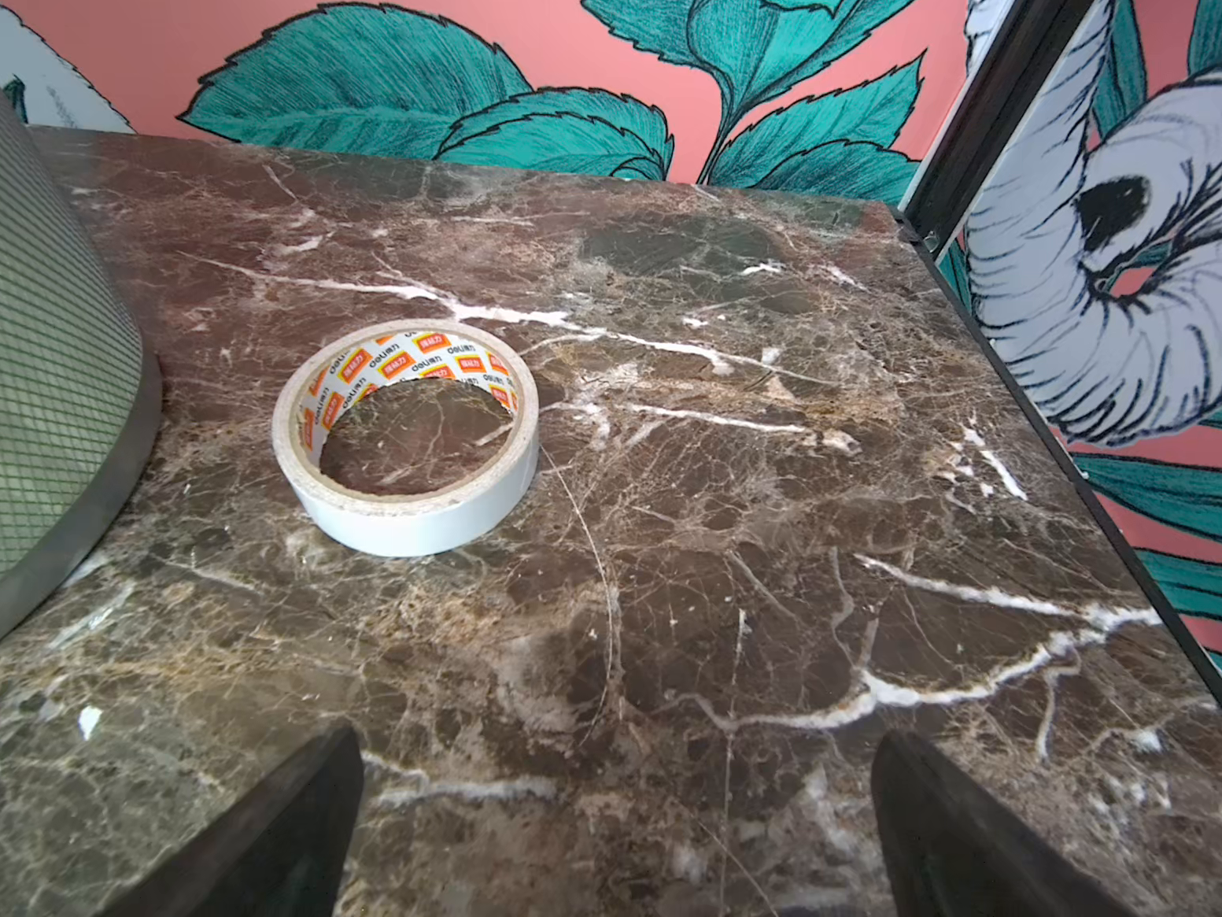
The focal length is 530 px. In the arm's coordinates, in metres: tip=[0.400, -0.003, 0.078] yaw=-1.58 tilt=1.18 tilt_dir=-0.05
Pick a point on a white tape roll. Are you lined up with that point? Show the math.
White tape roll: pixel (400, 351)
Spot straight below the gripper: (583, 828)
Error right in the picture ≈ -0.082 m
Error up in the picture ≈ 0.153 m
Picture right, in the arm's axes = (cos(yaw), sin(yaw)) = (cos(-1.58), sin(-1.58)) = (-0.009, -1.000)
Picture up, in the arm's axes = (-sin(yaw), cos(yaw)) = (1.000, -0.009)
Move = error right × picture right + error up × picture up = -0.082 × (-0.009, -1.000) + 0.153 × (1.000, -0.009) = (0.154, 0.081) m
Goal = tip + move = (0.400, -0.003) + (0.154, 0.081) = (0.554, 0.078) m
Length of the move = √(0.154² + 0.081²) = 0.174 m
Lined up (within 0.02 m)? 0.174 ≥ 0.02, so no
